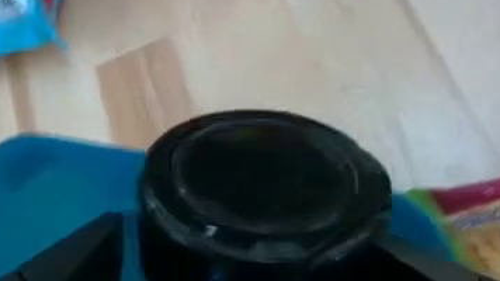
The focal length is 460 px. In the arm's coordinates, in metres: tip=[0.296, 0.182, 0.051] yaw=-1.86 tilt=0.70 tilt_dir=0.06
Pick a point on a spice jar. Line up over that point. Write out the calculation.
Spice jar: at (263, 232)
Where the gripper would land: (234, 234)
Error right in the picture ≈ 0.011 m
Error up in the picture ≈ -0.004 m
Picture right, in the arm's axes = (cos(yaw), sin(yaw)) = (cos(-1.86), sin(-1.86)) = (-0.285, -0.958)
Picture up, in the arm's axes = (-sin(yaw), cos(yaw)) = (0.958, -0.285)
Move = error right * picture right + error up * picture up = 0.011 * (-0.285, -0.958) + (-0.004) * (0.958, -0.285) = (-0.007, -0.009) m
Target = tip + move = (0.296, 0.182) + (-0.007, -0.009) = (0.289, 0.173) m
Length of the move = sqrt((-0.007)^2 + (-0.009)^2) = 0.011 m
Lined up before the move (within 0.02 m)? 0.011 < 0.02, so yes
